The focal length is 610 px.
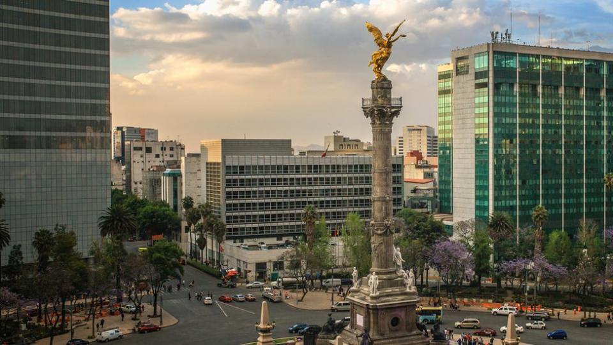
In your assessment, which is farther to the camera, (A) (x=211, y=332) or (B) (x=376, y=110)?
(A) (x=211, y=332)

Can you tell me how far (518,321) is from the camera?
3036 inches

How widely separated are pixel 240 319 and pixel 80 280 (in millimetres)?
20591

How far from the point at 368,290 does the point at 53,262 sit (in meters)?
40.8

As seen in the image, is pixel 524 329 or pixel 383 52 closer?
pixel 383 52

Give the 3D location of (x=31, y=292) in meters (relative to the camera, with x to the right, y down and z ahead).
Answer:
(-31.39, 13.75, 69.88)

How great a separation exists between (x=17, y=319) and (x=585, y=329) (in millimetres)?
68913

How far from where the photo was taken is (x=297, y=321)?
7719 centimetres

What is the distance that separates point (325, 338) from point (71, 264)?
35028mm

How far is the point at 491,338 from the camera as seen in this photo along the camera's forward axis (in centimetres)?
6612

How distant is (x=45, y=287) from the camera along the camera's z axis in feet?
222

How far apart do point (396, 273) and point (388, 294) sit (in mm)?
2774

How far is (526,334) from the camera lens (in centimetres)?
7025

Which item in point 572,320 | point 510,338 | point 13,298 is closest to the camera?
point 510,338

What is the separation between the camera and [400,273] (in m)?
59.2

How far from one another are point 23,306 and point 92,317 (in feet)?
26.1

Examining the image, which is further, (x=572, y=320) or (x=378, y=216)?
(x=572, y=320)

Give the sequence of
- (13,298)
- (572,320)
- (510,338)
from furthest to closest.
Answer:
(572,320), (13,298), (510,338)

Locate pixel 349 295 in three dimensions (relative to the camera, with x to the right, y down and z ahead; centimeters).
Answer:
(420, 1197, 5956)

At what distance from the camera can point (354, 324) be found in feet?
193

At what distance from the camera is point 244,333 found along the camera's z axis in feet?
234

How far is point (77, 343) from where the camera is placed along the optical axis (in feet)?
218

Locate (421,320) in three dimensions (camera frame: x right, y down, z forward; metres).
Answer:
(14.35, 18.41, 76.19)
